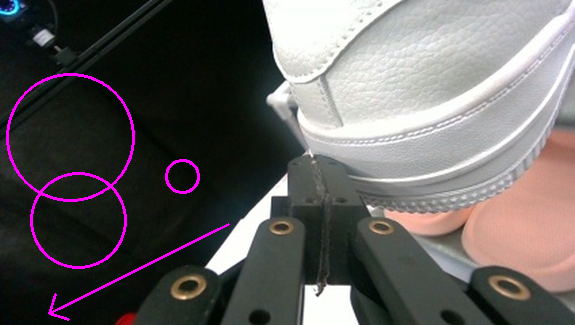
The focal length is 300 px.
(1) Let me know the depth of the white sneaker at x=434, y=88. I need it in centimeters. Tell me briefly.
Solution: 9.9 cm from the camera.
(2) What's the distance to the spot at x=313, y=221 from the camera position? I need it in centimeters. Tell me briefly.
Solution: Around 8.0 cm.
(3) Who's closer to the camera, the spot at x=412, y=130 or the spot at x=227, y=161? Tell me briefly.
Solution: The spot at x=412, y=130, I think.
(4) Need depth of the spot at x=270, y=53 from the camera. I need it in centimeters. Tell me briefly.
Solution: I'd estimate 123.9 cm.
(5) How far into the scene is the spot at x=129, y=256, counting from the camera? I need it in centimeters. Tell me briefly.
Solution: It's 109.2 cm away.
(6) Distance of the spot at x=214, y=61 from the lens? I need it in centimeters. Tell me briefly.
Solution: Estimated at 111.6 cm.
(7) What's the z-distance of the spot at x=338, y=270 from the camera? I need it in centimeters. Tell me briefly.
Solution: Somewhere near 8.1 cm.
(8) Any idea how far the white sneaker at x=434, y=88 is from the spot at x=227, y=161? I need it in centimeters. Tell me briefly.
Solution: It comes to 120.1 cm.
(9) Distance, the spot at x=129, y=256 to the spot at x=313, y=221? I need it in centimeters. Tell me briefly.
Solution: Estimated: 122.0 cm.
